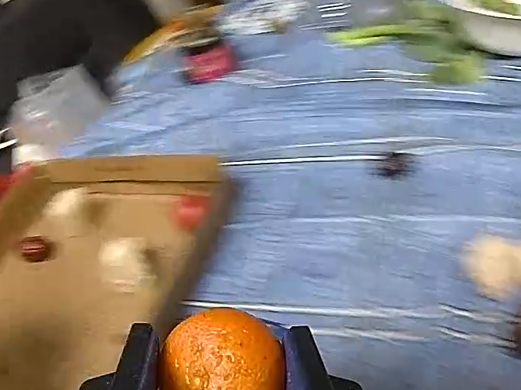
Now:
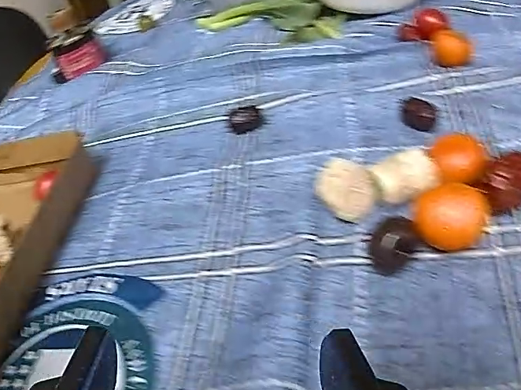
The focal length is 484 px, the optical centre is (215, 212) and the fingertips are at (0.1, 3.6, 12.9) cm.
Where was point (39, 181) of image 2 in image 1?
[178, 203]
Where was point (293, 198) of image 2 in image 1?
[440, 264]
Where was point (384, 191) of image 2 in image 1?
out of view
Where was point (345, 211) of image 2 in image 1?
[491, 287]
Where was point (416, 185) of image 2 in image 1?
out of view
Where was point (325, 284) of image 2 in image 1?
[467, 362]
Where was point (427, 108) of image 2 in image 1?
out of view
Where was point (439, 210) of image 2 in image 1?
out of view
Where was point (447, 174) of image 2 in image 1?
out of view
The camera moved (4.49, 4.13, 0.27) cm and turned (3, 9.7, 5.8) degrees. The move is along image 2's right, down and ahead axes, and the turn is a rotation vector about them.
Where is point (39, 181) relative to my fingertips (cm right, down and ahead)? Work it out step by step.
Match in image 1: (178, 203)
Lens distortion: too large to triangulate
Depth by eye ≈ 33.2 cm
Right of the camera ≈ -12.6 cm
Down from the camera ≈ -2.2 cm
From the fingertips = (right, down, depth) - fingertips = (-12.6, -2.2, 33.2) - (0.1, 3.6, 12.9) = (-12.7, -5.8, 20.3) cm
If I closed now, would that point be between the fingertips? no
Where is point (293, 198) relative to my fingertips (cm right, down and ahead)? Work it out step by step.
Match in image 1: (440, 264)
Lens distortion: noticeable, but triangulation still works here
With the camera's turn undone = (440, 264) rotated by (-3, -9.7, -5.8) degrees = (353, 268)
Disparity in y = 268 - 198 = 70 px
Pixels from centre = 268 - 212 = 56 px
Depth = (focal length × move down - pixels from centre × move ahead) / disparity = (484 × 4.13 - 56 × 0.27) / 70 = (1998.92 - 15.12) / 70 = 1983.8 / 70 = 28.3 cm
Right of the camera = (x - centre x) × depth / focal length = (293 - 215) × 28.3 / 484 = 4.6 cm
Down from the camera = (y - centre y) × depth / focal length = (198 - 212) × 28.3 / 484 = -0.8 cm
From the fingertips = (right, down, depth) - fingertips = (4.6, -0.8, 28.3) - (0.1, 3.6, 12.9) = (4.5, -4.4, 15.4) cm
If I closed now, would that point be between the fingertips? no
